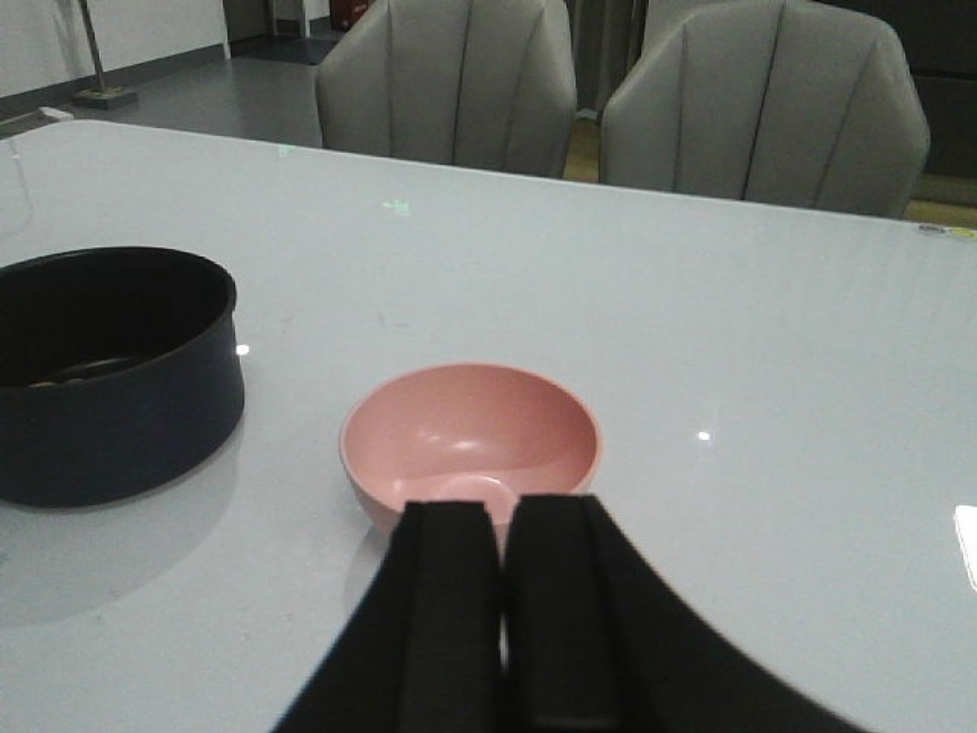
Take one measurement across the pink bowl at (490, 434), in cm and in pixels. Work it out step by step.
True size ≈ 13.1 cm
Opposite edges: (340, 443), (599, 457)
Apparent size = √((599 - 340)² + (457 - 443)²) = 259 px
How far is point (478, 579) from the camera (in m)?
0.089
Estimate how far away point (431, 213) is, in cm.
80.8
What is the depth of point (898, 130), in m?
1.029
